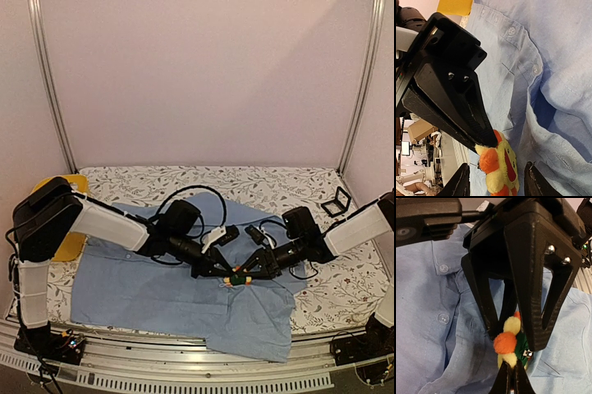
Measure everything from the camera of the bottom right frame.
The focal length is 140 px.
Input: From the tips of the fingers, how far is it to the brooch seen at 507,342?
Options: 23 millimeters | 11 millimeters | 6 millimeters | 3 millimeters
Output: 23 millimeters
